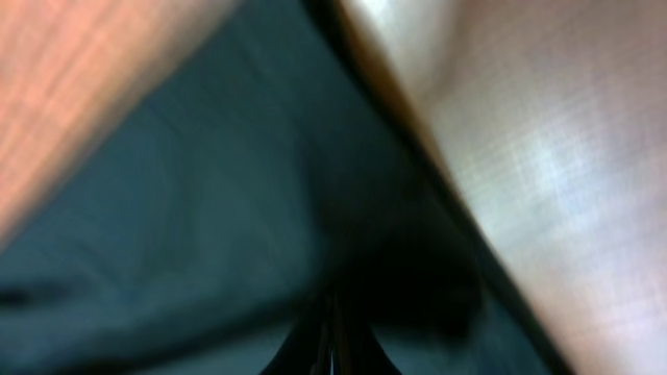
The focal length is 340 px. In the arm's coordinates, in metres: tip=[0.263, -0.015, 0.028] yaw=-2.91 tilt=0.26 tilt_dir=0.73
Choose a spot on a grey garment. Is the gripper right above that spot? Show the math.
Grey garment: at (251, 180)
Spot straight below the gripper: (353, 227)
Offset right in the image ≈ -0.039 m
Offset up in the image ≈ 0.014 m
Image right, in the arm's axes = (cos(yaw), sin(yaw)) = (cos(-2.91), sin(-2.91)) = (-0.973, -0.230)
Image up, in the arm's axes = (-sin(yaw), cos(yaw)) = (0.230, -0.973)
Move = offset right × image right + offset up × image up = -0.039 × (-0.973, -0.230) + 0.014 × (0.230, -0.973) = (0.041, -0.005) m
Goal = tip + move = (0.263, -0.015) + (0.041, -0.005) = (0.304, -0.020) m
Distance to move = √(0.041² + (-0.005)²) = 0.041 m
Lined up (within 0.02 m)? 0.041 ≥ 0.02, so no
